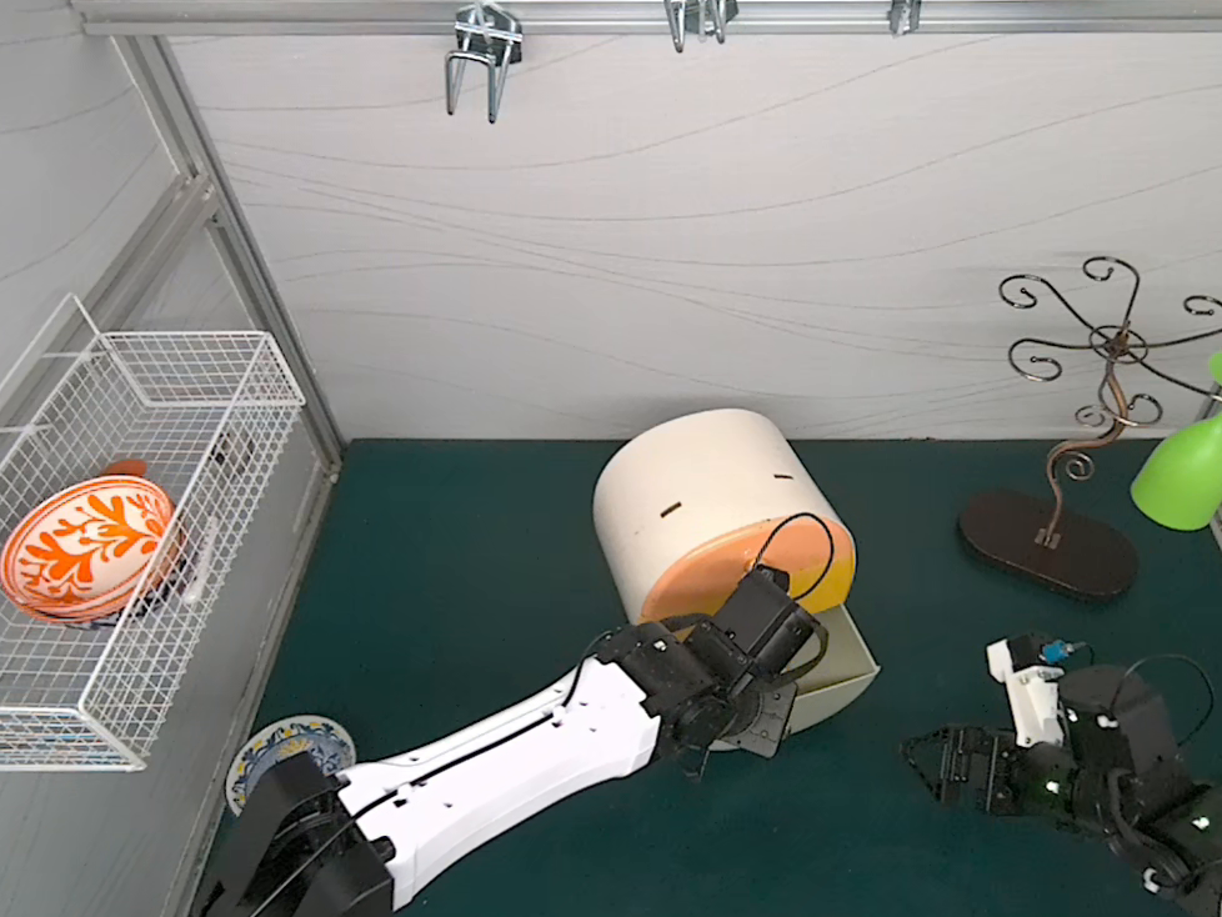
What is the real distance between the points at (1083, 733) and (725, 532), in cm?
33.7
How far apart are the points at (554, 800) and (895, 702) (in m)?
0.473
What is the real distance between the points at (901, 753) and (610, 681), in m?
0.325
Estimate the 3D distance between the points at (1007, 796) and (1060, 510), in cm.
45.7
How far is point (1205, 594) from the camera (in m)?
1.096
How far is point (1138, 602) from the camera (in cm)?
109.2
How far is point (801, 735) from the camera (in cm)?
94.0
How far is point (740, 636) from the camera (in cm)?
63.2
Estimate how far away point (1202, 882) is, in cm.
57.6
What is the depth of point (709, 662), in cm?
63.5
